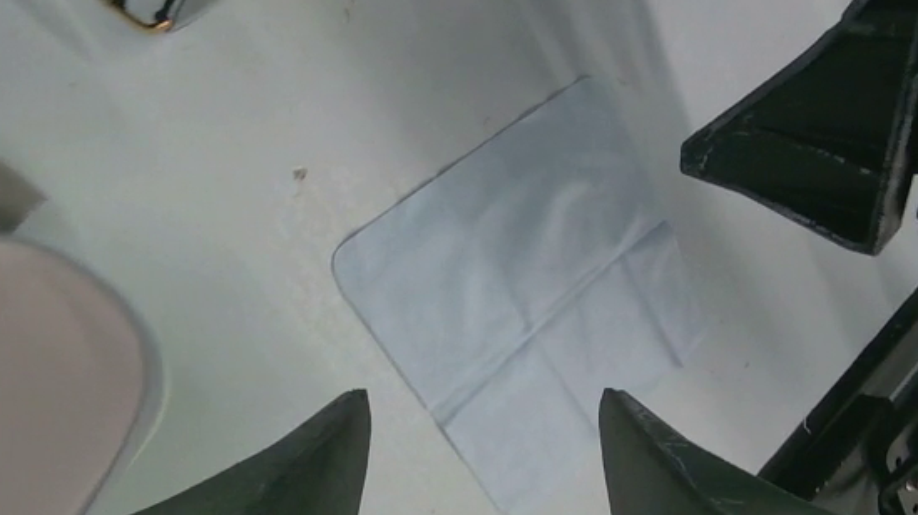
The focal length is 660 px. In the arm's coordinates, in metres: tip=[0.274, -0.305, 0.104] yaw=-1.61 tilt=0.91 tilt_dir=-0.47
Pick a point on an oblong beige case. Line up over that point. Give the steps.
Oblong beige case: pixel (32, 392)
Going straight down, the gripper lands at: (358, 345)
Gap right in the picture ~ -0.097 m
Gap up in the picture ~ -0.008 m
Picture right, in the arm's axes = (cos(yaw), sin(yaw)) = (cos(-1.61), sin(-1.61)) = (-0.039, -0.999)
Picture up, in the arm's axes = (-sin(yaw), cos(yaw)) = (0.999, -0.039)
Move = gap right * picture right + gap up * picture up = -0.097 * (-0.039, -0.999) + (-0.008) * (0.999, -0.039) = (-0.004, 0.097) m
New position = tip + move = (0.274, -0.305) + (-0.004, 0.097) = (0.270, -0.208) m
Distance to move = sqrt((-0.004)**2 + 0.097**2) = 0.097 m
Already lined up (within 0.02 m)? 0.097 >= 0.02, so no
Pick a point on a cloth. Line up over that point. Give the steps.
Cloth: pixel (517, 308)
Going straight down, the gripper lands at: (358, 345)
Gap right in the picture ~ 0.066 m
Gap up in the picture ~ 0.011 m
Picture right, in the arm's axes = (cos(yaw), sin(yaw)) = (cos(-1.61), sin(-1.61)) = (-0.039, -0.999)
Picture up, in the arm's axes = (-sin(yaw), cos(yaw)) = (0.999, -0.039)
Move = gap right * picture right + gap up * picture up = 0.066 * (-0.039, -0.999) + 0.011 * (0.999, -0.039) = (0.008, -0.066) m
New position = tip + move = (0.274, -0.305) + (0.008, -0.066) = (0.282, -0.371) m
Distance to move = sqrt(0.008**2 + (-0.066)**2) = 0.066 m
Already lined up (within 0.02 m)? 0.066 >= 0.02, so no
